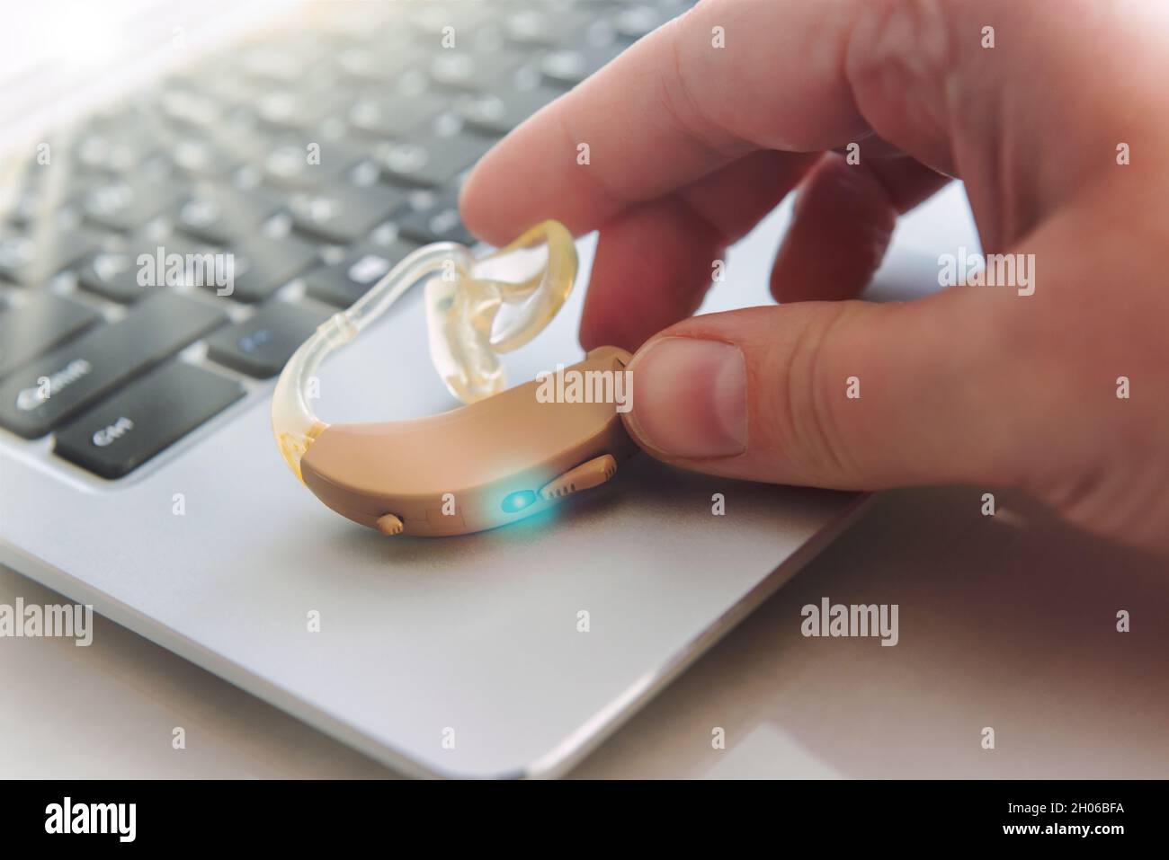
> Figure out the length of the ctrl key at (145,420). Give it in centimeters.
2.6cm
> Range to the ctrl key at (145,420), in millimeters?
253mm
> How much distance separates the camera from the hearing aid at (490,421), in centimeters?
23.5cm
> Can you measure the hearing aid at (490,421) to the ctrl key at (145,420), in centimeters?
5.2cm
